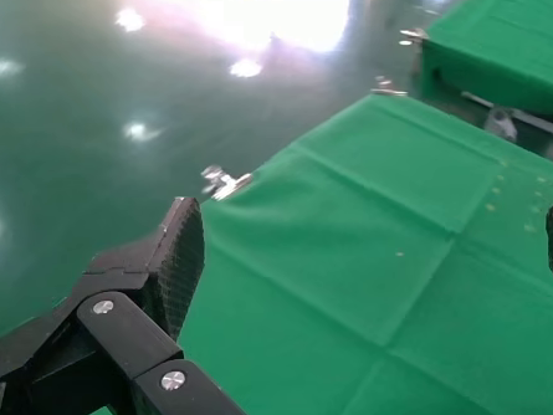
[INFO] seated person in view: No
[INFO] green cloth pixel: 399,240
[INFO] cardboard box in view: No
